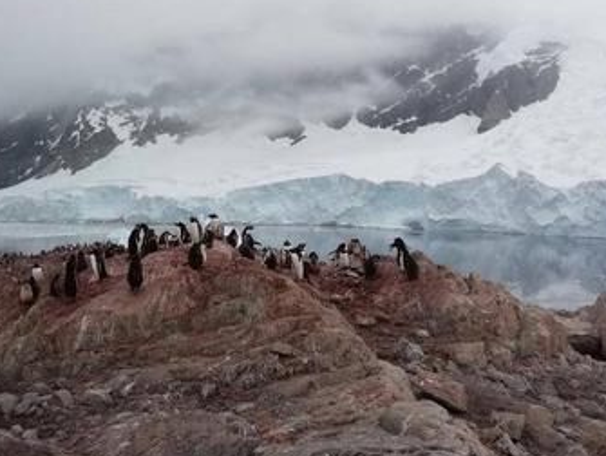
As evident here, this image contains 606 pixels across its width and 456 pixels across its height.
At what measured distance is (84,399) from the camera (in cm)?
1302

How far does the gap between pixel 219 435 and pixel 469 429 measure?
11.4 feet

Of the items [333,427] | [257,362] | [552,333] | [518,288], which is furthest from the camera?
[518,288]

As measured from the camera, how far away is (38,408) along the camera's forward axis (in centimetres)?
1288

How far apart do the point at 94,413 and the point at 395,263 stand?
10003 millimetres

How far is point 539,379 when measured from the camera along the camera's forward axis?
1584 centimetres

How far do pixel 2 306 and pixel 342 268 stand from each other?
8948 millimetres

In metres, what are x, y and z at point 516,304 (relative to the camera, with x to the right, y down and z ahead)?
(4.84, 1.72, 18.62)

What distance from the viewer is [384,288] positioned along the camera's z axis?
19125 mm

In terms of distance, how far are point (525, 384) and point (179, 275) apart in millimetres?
6793

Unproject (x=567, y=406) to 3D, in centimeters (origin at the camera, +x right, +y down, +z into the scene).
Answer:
(455, 306, 1444)

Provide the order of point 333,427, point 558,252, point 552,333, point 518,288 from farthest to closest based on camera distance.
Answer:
point 558,252 > point 518,288 > point 552,333 > point 333,427

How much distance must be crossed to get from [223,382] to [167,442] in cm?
234

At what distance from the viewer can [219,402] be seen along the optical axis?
12.6 metres

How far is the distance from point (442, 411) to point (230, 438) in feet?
9.48

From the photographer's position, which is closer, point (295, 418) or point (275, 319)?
point (295, 418)

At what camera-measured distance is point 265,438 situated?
36.1 feet

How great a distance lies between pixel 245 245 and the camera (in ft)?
70.5

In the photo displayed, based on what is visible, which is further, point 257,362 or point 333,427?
point 257,362

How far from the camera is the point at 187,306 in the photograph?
14.9 meters

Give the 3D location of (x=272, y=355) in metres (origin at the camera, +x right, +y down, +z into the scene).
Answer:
(-0.56, 2.17, 13.51)

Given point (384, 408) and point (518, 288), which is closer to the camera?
point (384, 408)

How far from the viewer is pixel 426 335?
56.2ft
